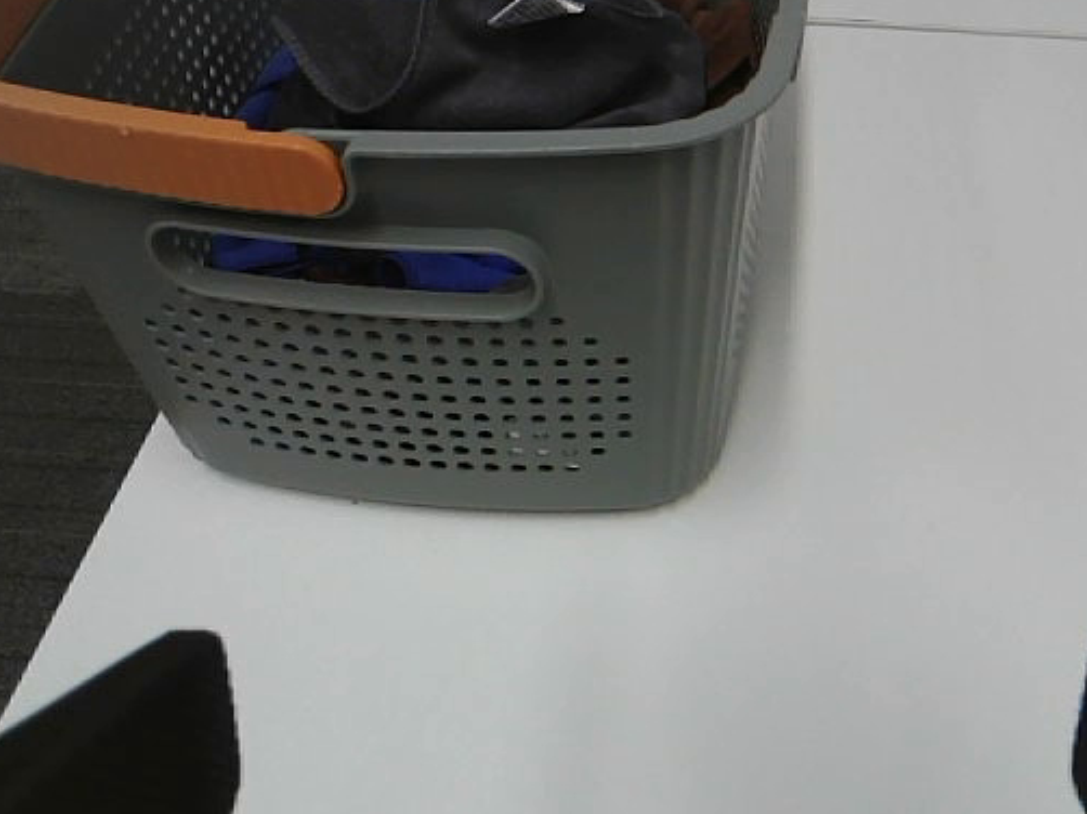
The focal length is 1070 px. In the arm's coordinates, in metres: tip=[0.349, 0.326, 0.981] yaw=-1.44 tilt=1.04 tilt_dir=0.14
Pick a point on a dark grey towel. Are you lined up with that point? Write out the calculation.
Dark grey towel: pixel (492, 61)
Spot straight below the gripper: below the picture
Offset right in the picture ≈ -0.065 m
Offset up in the picture ≈ 0.340 m
Picture right, in the arm's axes = (cos(yaw), sin(yaw)) = (cos(-1.44), sin(-1.44)) = (0.130, -0.991)
Picture up, in the arm's axes = (-sin(yaw), cos(yaw)) = (0.991, 0.130)
Move = offset right * picture right + offset up * picture up = -0.065 * (0.130, -0.991) + 0.340 * (0.991, 0.130) = (0.328, 0.109) m
Goal = tip + move = (0.349, 0.326) + (0.328, 0.109) = (0.677, 0.435) m
Distance to move = sqrt(0.328^2 + 0.109^2) = 0.346 m
Lined up (within 0.02 m)? 0.346 >= 0.02, so no
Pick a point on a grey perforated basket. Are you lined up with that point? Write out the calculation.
Grey perforated basket: pixel (449, 364)
Spot straight below the gripper: below the picture
Offset right in the picture ≈ -0.069 m
Offset up in the picture ≈ 0.192 m
Picture right, in the arm's axes = (cos(yaw), sin(yaw)) = (cos(-1.44), sin(-1.44)) = (0.130, -0.991)
Picture up, in the arm's axes = (-sin(yaw), cos(yaw)) = (0.991, 0.130)
Move = offset right * picture right + offset up * picture up = -0.069 * (0.130, -0.991) + 0.192 * (0.991, 0.130) = (0.181, 0.093) m
Goal = tip + move = (0.349, 0.326) + (0.181, 0.093) = (0.530, 0.419) m
Distance to move = sqrt(0.181^2 + 0.093^2) = 0.203 m
Lined up (within 0.02 m)? 0.203 >= 0.02, so no
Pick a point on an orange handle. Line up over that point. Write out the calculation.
Orange handle: pixel (154, 143)
Spot straight below the gripper: below the picture
Offset right in the picture ≈ -0.134 m
Offset up in the picture ≈ 0.190 m
Picture right, in the arm's axes = (cos(yaw), sin(yaw)) = (cos(-1.44), sin(-1.44)) = (0.130, -0.991)
Picture up, in the arm's axes = (-sin(yaw), cos(yaw)) = (0.991, 0.130)
Move = offset right * picture right + offset up * picture up = -0.134 * (0.130, -0.991) + 0.190 * (0.991, 0.130) = (0.171, 0.157) m
Goal = tip + move = (0.349, 0.326) + (0.171, 0.157) = (0.520, 0.483) m
Distance to move = sqrt(0.171^2 + 0.157^2) = 0.232 m
Lined up before moving (within 0.02 m)? 0.232 >= 0.02, so no
